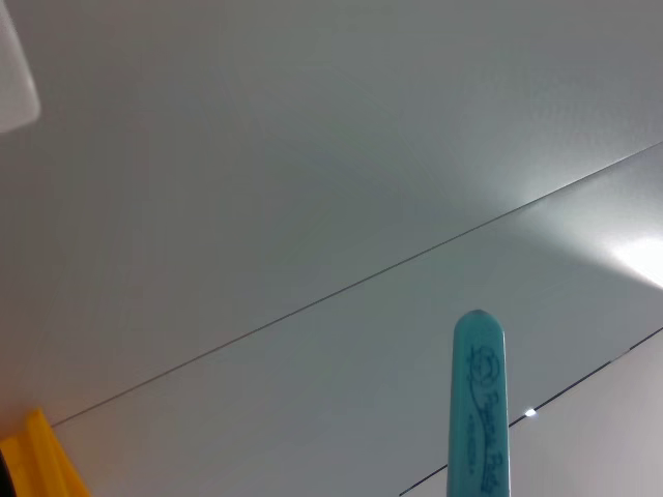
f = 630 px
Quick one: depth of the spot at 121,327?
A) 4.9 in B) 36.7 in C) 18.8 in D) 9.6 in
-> C
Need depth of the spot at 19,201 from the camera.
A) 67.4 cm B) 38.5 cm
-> B
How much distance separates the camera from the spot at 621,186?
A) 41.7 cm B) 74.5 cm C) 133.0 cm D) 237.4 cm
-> B
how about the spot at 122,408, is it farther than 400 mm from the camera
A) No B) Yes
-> B
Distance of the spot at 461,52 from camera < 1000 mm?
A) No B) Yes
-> B
